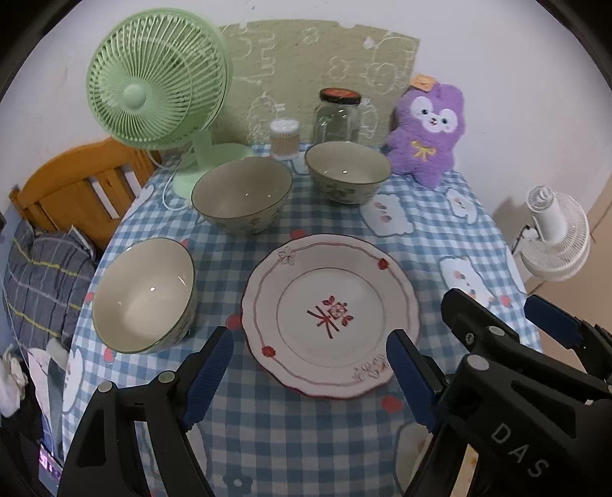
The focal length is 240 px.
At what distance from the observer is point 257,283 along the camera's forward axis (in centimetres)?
23.4

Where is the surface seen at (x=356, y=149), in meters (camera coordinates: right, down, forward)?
(0.077, -0.189, 0.339)

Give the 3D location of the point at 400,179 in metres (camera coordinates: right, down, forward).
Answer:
(0.169, -0.164, 0.391)

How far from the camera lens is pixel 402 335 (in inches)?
3.99

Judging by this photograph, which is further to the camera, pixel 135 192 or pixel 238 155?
pixel 135 192

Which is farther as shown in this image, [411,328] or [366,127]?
[366,127]

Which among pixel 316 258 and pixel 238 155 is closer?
pixel 316 258

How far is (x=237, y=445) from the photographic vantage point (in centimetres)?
16.8

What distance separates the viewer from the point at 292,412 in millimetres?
190

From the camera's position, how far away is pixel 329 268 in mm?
272

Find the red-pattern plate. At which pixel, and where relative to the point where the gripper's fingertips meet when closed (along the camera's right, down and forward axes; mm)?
(331, 315), offset (24, 16, 112)

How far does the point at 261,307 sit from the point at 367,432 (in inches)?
6.46

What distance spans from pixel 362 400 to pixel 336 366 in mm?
45

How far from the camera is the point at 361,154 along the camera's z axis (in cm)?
33.7

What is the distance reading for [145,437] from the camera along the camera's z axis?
154 millimetres

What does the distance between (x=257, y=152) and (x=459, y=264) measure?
1.392 ft

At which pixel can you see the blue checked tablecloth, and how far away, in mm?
[421, 226], 329 mm

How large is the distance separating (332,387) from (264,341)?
0.239 ft

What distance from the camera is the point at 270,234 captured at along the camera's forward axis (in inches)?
12.23
